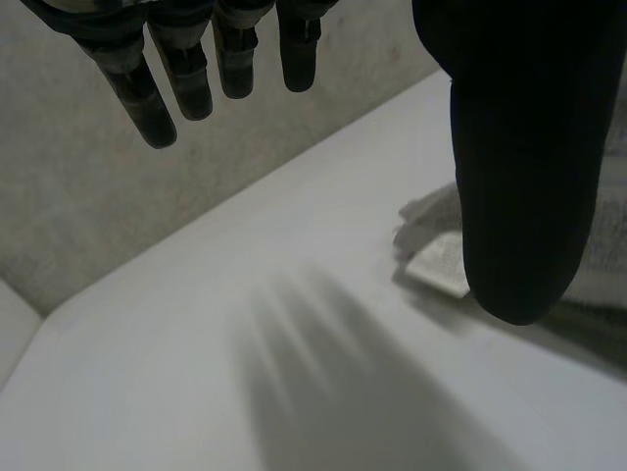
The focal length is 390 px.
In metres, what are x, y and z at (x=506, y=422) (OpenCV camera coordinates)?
(0.079, 0.075, 0.157)

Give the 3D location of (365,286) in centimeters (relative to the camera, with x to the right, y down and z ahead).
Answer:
(3.8, 3.5, 28.2)

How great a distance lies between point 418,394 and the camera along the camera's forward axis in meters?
0.186

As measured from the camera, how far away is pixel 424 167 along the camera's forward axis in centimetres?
40.9

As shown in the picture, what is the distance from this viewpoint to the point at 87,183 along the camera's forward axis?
0.612m

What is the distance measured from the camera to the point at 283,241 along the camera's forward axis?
418mm

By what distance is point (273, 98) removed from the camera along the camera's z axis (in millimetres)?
677

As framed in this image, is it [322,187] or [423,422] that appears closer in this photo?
[423,422]

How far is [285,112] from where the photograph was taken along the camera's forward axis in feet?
2.269

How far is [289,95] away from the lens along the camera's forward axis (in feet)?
2.248

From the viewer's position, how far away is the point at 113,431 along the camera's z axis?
11.04 inches

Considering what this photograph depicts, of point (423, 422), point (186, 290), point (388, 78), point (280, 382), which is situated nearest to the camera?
point (423, 422)

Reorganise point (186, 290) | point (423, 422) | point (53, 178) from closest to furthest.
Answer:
point (423, 422) → point (186, 290) → point (53, 178)

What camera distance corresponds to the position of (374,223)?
355 millimetres

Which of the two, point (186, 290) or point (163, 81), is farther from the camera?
point (163, 81)

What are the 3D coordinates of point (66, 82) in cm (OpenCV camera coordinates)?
(-36.8, -23.1, 56.4)

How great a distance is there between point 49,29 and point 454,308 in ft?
2.133

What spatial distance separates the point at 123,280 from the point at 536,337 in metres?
0.568

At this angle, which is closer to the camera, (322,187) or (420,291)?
(420,291)

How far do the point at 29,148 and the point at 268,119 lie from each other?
0.372 m

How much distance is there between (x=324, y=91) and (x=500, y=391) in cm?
63.8

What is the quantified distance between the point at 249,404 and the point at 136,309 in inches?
11.16

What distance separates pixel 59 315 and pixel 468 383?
2.084ft
